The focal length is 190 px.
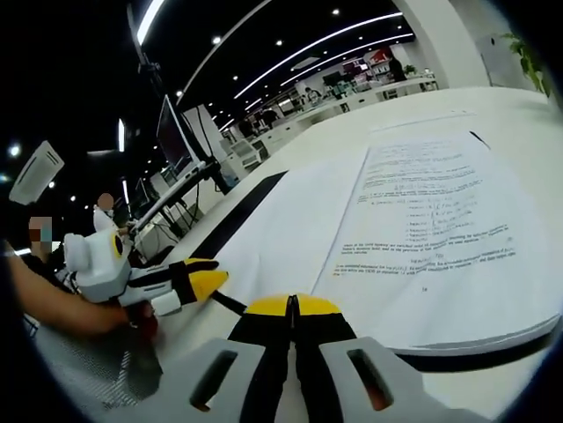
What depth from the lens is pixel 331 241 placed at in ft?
0.507

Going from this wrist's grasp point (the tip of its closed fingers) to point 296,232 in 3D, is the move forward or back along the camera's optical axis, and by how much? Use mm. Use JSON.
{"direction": "forward", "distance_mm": 71}

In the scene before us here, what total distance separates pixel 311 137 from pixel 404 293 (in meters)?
0.672

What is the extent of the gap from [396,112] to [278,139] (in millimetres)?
2374

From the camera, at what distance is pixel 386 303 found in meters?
0.085

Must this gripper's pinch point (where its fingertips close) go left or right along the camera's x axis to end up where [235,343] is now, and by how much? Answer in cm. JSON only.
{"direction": "left", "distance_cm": 2.4}

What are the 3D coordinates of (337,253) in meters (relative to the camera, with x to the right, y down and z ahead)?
(0.038, 0.029, 0.140)

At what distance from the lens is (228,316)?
152 mm

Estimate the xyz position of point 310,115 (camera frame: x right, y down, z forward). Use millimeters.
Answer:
(312, -1412, 2315)

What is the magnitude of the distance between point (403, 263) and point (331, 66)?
7.020m

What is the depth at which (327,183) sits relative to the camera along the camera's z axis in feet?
0.830

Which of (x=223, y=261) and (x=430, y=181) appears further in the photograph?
(x=223, y=261)

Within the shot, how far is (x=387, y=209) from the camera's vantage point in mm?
146

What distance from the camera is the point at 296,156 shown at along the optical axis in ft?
1.737

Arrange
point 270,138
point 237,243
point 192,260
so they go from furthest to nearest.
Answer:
point 270,138
point 237,243
point 192,260

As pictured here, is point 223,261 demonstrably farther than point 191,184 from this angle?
No

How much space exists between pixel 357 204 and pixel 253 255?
125mm

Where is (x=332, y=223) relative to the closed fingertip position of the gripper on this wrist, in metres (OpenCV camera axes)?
(0.038, -0.055, 0.048)

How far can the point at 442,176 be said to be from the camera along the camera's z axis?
0.132 m

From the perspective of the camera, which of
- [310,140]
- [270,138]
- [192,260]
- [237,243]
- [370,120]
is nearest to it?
[192,260]

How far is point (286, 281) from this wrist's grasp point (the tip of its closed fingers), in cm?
2.1

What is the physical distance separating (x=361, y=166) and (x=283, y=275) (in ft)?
0.600

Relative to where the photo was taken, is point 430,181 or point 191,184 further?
point 191,184

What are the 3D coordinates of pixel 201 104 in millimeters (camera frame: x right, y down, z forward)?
(-2471, -3181, 4184)

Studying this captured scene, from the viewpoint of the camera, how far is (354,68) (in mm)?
3408

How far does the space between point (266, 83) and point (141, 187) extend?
5.498 meters

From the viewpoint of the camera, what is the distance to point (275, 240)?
20.7 centimetres
